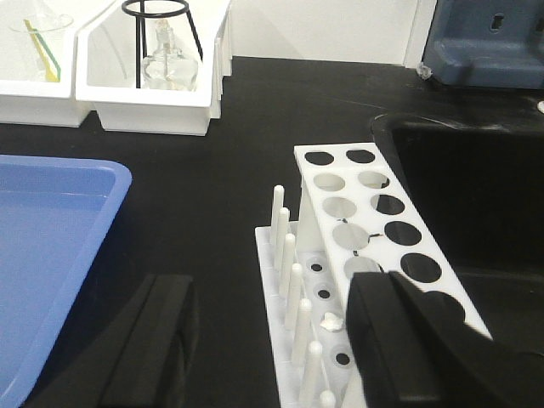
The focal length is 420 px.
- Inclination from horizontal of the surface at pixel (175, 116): 82°
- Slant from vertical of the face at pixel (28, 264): 90°
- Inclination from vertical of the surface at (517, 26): 0°
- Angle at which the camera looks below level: 41°
